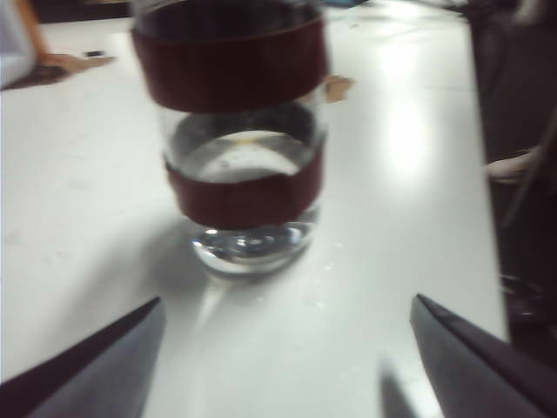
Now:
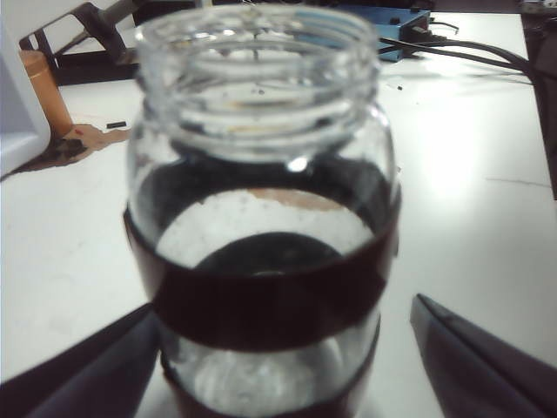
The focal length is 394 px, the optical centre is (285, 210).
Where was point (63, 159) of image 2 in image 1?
[48, 80]
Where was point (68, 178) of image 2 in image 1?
[55, 93]
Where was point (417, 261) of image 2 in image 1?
[368, 140]
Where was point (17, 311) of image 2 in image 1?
[27, 184]
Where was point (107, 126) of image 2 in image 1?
[85, 55]
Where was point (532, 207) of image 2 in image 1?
[460, 105]
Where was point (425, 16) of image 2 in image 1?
out of view
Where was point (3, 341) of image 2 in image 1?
[19, 204]
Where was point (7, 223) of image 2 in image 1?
[3, 127]
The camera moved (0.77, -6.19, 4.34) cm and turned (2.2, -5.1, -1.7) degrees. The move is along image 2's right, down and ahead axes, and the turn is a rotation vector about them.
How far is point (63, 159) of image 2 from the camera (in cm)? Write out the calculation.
In image 1: (48, 80)
Lens distortion: small
Corrected for the turn = (48, 80) rotated by (-2.2, 5.1, 1.7) degrees = (99, 96)
Parallax in y = 96 - 159 = -63 px
Pixels from centre = 96 - 210 = -114 px
Depth = (focal length · move down - pixels from centre · move ahead) / parallax = (394 · (-6.19) - (-114) · 4.34) / (-63) = (-2438.86 - (-494.76)) / (-63) = -1944.1 / (-63) = 30.9 cm
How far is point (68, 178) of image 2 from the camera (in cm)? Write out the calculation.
In image 1: (55, 93)
Lens distortion: small
Corrected for the turn = (55, 93) rotated by (-2.2, 5.1, 1.7) degrees = (105, 108)
Parallax in y = 108 - 178 = -70 px
Pixels from centre = 108 - 210 = -102 px
Depth = (focal length · move down - pixels from centre · move ahead) / parallax = (394 · (-6.19) - (-102) · 4.34) / (-70) = (-2438.86 - (-442.68)) / (-70) = -1996.18 / (-70) = 28.5 cm
